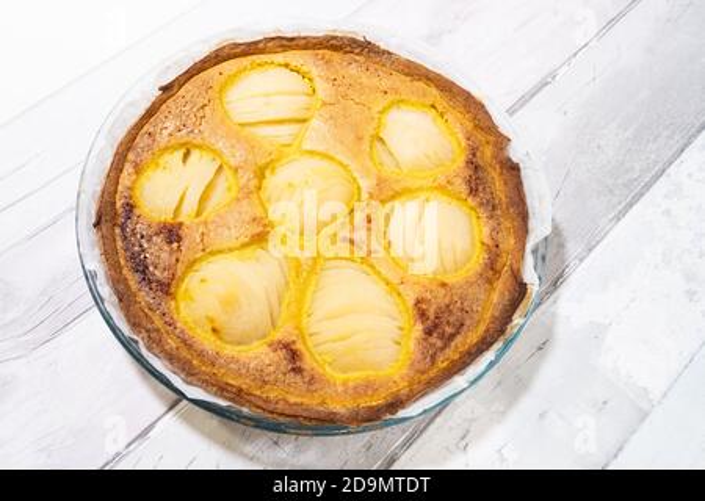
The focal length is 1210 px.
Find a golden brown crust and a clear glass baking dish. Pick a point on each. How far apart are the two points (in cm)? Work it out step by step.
Golden brown crust: pixel (284, 356), depth ≈ 69.0 cm
Clear glass baking dish: pixel (207, 400), depth ≈ 68.4 cm
Difference across the image ≈ 4.9 cm
Depth difference = 69.0 − 68.4 = 0.6 cm
Distance = √(difference across the image² + depth difference²) = √(4.9² + 0.6²) = 4.9 cm
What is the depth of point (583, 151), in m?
0.866
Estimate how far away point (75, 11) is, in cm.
85.9
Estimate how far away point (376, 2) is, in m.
0.892
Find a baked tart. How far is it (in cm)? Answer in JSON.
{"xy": [314, 227], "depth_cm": 71.0}
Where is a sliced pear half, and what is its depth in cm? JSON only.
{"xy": [354, 320], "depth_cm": 68.6}
